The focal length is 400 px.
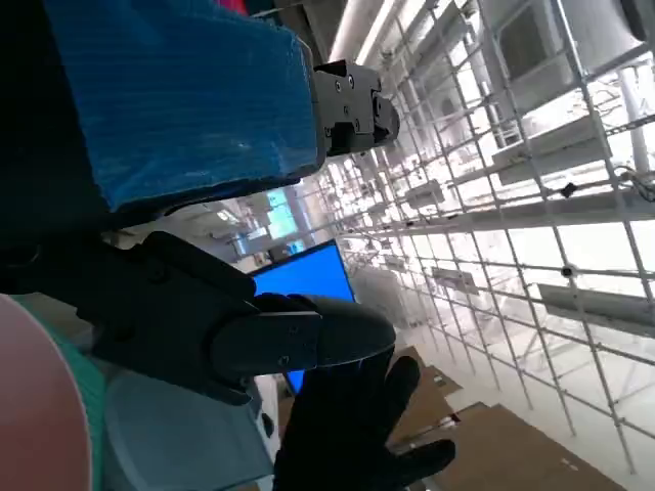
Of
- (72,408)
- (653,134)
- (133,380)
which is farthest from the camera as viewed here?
(653,134)

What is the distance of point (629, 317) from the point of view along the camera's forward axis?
9.206 ft

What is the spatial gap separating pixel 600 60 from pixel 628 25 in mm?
224

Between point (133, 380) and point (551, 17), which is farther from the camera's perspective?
point (551, 17)

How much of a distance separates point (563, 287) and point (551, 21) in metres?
1.984

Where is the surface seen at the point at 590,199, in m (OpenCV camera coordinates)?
(1.801, -0.329, 2.714)

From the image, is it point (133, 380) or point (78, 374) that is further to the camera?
point (133, 380)

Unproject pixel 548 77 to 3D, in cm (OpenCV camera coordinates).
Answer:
(147.9, -114.0, 265.0)

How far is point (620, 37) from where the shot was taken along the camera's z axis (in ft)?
7.113

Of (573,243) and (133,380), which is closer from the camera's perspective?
(133,380)

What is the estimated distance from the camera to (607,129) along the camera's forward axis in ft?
8.034

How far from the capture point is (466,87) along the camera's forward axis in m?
3.409

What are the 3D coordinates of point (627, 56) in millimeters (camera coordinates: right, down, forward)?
(1628, -1034, 2147)

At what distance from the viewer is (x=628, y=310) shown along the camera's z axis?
2.792 meters

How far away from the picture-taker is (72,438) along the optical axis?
0.303 m

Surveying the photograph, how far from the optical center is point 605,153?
246.4cm

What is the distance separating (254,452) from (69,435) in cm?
84.7

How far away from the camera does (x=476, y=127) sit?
11.352ft

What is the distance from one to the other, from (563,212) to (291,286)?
250.8cm

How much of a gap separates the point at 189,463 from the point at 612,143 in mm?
2817

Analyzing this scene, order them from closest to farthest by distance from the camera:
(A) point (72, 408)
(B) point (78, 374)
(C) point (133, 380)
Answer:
(A) point (72, 408) → (B) point (78, 374) → (C) point (133, 380)

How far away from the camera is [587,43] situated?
91.99 inches

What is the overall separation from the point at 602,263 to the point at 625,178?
69.9 centimetres
